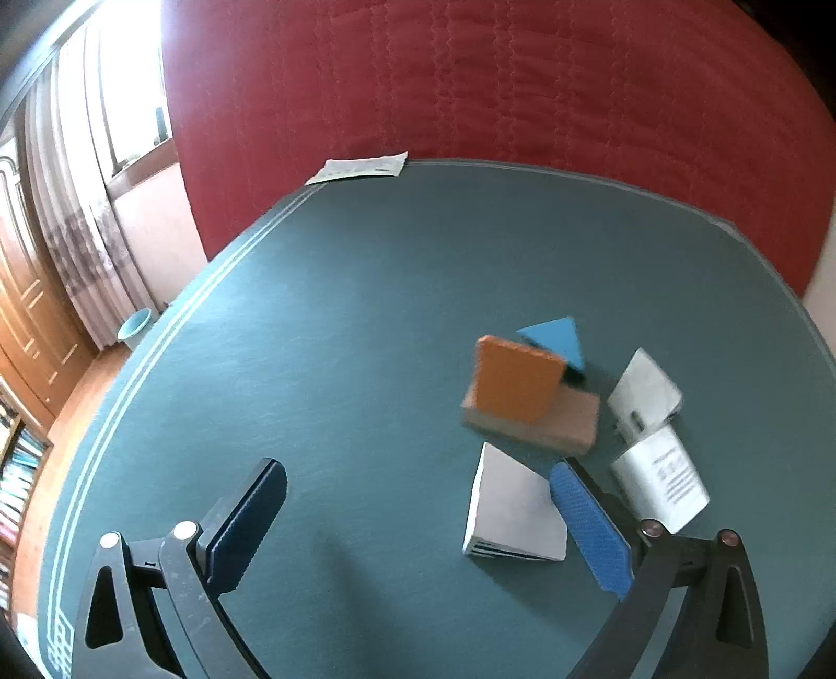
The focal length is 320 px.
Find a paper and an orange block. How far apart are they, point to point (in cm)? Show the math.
Paper: pixel (387, 166), depth ≈ 46.4 cm
Orange block: pixel (518, 378), depth ≈ 13.0 cm
Gap in the image plane ≈ 34.6 cm
Depth gap = 46.4 - 13.0 = 33.4 cm
Straight-line distance = √(gap in the image plane² + depth gap²) = √(34.6² + 33.4²) = 48.1 cm
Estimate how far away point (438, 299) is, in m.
0.24
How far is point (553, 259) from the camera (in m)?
0.27
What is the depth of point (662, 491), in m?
0.10
